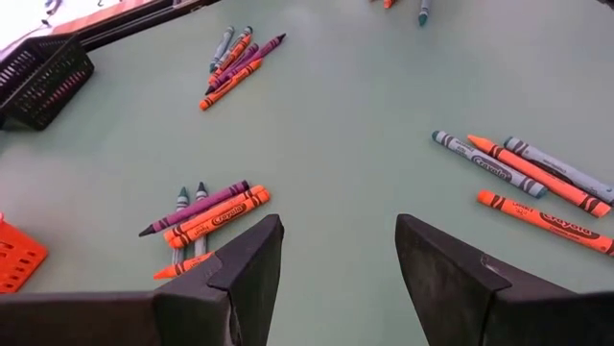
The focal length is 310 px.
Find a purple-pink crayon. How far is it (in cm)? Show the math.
Location: (240, 187)
Edge pixels: (139, 235), (247, 184)
Size in the image = sqrt((247 - 139)**2 + (235 - 184)**2) = 119 px
Physical size ~ 9.4 cm
Distance from the camera = focal length * physical size / size in the image = 310 * 9.4 / 119 = 24.5 cm
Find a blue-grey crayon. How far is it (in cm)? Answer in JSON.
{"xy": [461, 148], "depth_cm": 23.1}
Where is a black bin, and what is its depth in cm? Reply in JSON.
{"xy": [48, 67], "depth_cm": 42.5}
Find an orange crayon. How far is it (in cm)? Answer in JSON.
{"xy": [570, 192], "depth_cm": 19.3}
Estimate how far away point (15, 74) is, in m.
0.473
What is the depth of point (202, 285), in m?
0.060
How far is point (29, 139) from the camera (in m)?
0.423
